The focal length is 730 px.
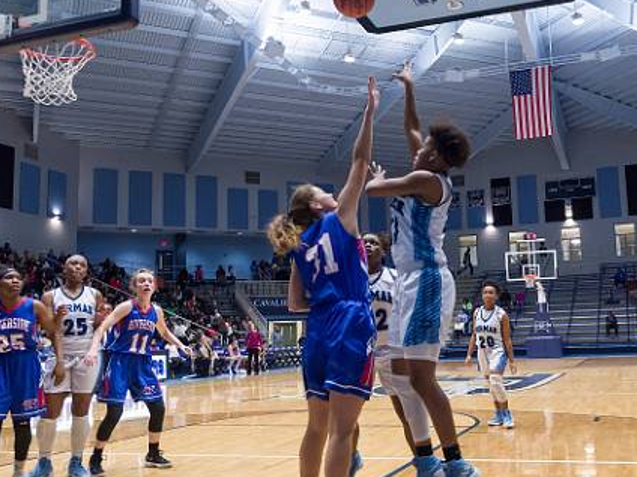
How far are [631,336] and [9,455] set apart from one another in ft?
74.2

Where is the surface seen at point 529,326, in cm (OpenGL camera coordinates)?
(823, -343, -2789)

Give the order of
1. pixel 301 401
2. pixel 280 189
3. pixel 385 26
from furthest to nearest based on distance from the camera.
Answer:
pixel 280 189 → pixel 301 401 → pixel 385 26

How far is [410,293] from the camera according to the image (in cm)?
370

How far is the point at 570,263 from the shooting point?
31649 millimetres

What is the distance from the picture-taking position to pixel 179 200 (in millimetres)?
31911

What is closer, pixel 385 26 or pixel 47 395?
pixel 47 395

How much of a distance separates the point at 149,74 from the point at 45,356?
12068 millimetres

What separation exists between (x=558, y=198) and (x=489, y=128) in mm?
5383

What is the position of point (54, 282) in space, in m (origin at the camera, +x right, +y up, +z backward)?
(-7.45, -1.27, -21.97)

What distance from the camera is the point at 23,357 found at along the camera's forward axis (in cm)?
573

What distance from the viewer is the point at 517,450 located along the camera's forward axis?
21.4ft

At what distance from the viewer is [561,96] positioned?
27.6m

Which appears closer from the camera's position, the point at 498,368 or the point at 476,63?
the point at 498,368

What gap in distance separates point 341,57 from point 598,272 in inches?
635

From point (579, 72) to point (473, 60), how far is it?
450 cm

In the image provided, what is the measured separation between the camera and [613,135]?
101ft

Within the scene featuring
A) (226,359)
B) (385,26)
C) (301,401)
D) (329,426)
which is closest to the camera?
(329,426)

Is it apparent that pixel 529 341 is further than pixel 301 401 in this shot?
Yes

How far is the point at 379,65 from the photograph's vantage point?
22628 millimetres

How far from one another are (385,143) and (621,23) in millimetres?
13486

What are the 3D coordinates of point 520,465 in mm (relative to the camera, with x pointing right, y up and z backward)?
(1635, -1846, -5788)

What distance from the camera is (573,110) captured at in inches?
1143
